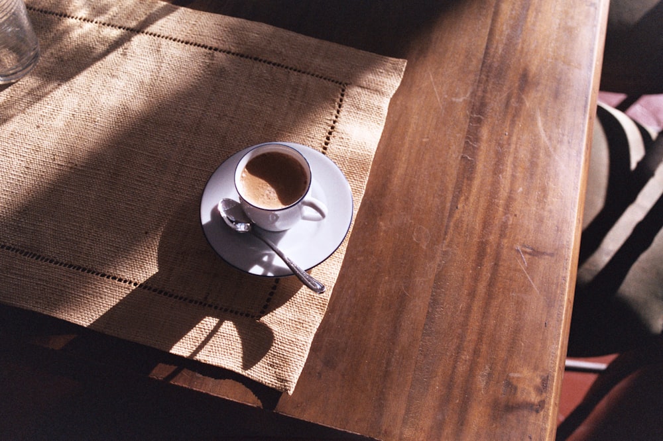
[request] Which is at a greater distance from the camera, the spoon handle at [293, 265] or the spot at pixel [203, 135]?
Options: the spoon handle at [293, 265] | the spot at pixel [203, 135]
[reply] the spot at pixel [203, 135]
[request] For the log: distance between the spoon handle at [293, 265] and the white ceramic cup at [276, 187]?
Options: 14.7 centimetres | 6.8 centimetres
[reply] 6.8 centimetres
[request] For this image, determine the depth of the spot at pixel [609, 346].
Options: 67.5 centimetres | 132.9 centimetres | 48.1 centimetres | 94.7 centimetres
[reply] 67.5 centimetres
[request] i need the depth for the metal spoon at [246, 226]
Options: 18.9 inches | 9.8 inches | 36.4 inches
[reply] 18.9 inches
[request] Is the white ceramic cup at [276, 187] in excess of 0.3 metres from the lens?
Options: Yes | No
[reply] Yes
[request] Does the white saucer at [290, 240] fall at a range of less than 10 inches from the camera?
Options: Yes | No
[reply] No
